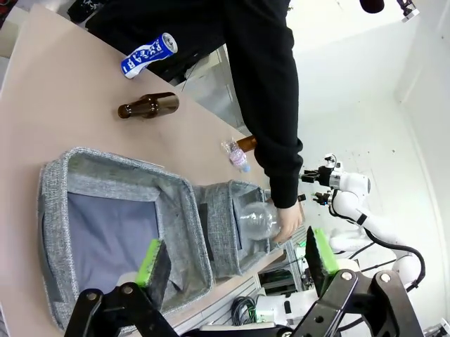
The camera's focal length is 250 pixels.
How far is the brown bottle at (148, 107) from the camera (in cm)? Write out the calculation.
Actual size ≈ 5.1 cm
Opposite edges: (147, 94), (150, 118)
Size in the image = √((150 - 147)² + (118 - 94)²) = 24 px
Depth = focal length × actual size / size in the image = 250 × 5.1 / 24 = 53.1 cm
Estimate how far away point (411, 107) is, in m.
2.780
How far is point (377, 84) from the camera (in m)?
2.846
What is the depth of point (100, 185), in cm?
37.2
